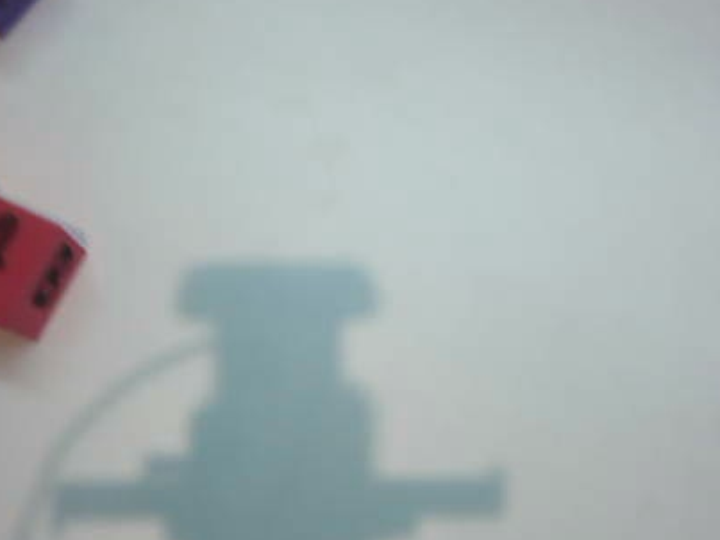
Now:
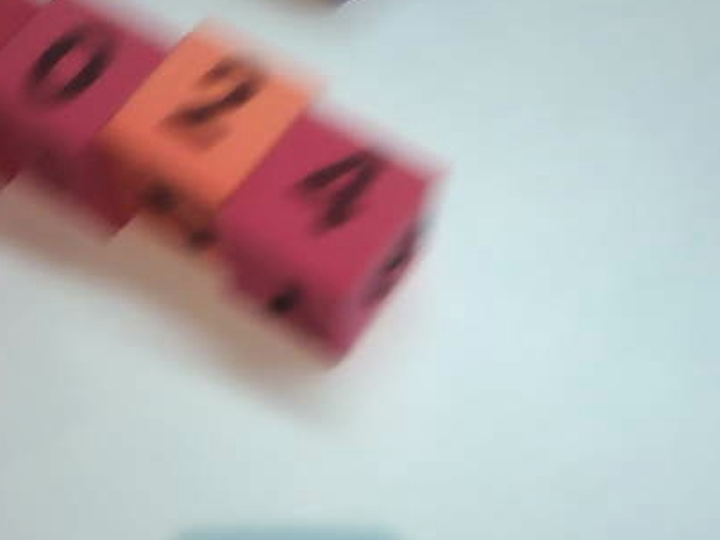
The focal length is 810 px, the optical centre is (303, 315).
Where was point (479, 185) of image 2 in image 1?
[125, 184]
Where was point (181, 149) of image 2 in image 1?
out of view
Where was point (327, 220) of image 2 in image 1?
out of view
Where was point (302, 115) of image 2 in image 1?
out of view
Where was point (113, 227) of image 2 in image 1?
out of view
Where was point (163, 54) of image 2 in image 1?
out of view
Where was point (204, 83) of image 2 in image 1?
out of view
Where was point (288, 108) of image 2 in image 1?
out of view
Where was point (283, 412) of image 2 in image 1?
out of view
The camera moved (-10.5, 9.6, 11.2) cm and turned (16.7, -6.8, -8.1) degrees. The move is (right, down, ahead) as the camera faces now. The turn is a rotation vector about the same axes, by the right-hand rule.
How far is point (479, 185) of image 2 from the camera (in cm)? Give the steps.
In image 1: (125, 184)
Lens distortion: small
With the camera's turn undone = (125, 184) rotated by (-16.7, 6.8, 8.1) degrees = (228, 405)
Shift in x = 228 - 479 = -251 px
Pixels from centre = 228 - 303 = -75 px
Depth = (focal length × move right - pixels from centre × move ahead) / shift = (810 × (-10.5) - (-75) × 11.2) / (-251) = (-8505 - (-840)) / (-251) = -7665 / (-251) = 30.5 cm
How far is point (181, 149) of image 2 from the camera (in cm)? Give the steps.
In image 1: out of view, so can't triangulate
Depth ≈ 25.6 cm
